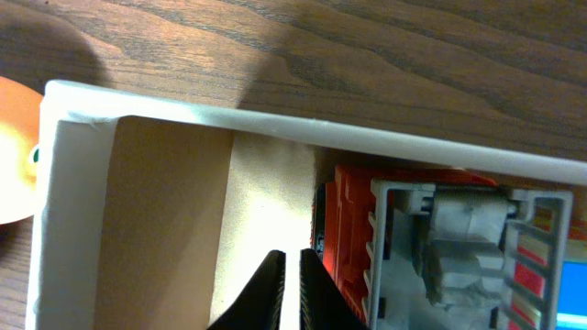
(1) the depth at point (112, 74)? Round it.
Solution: 14 cm
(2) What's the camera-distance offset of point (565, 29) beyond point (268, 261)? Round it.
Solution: 4 cm
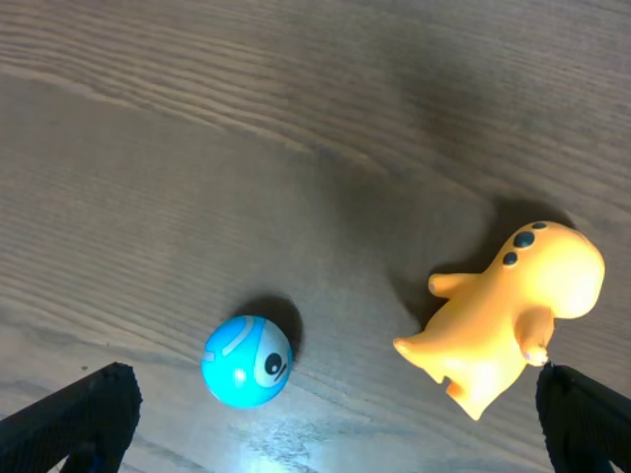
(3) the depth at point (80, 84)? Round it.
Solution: 37 cm
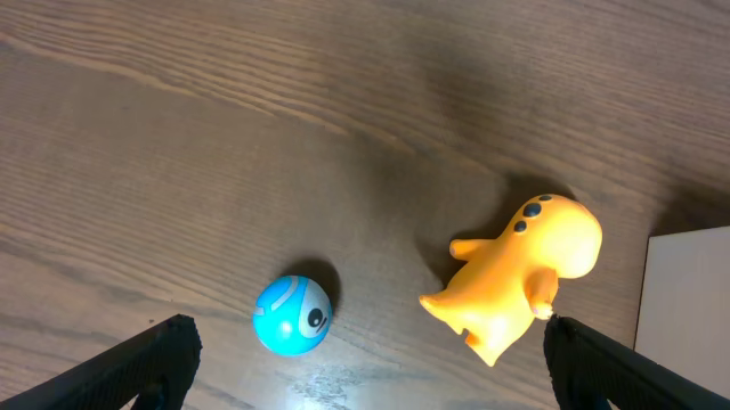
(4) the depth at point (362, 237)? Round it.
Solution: 33 cm
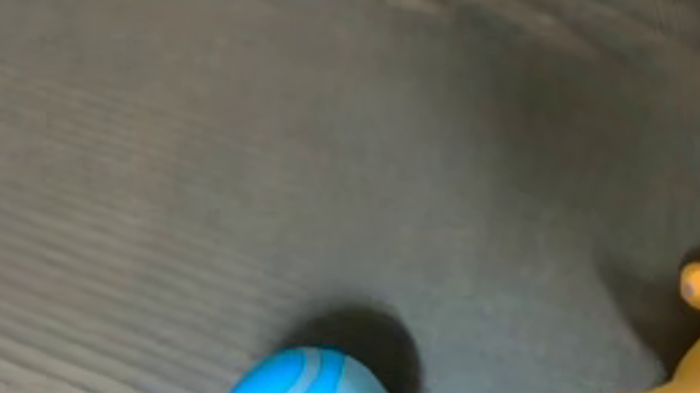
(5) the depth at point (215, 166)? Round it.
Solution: 35 cm
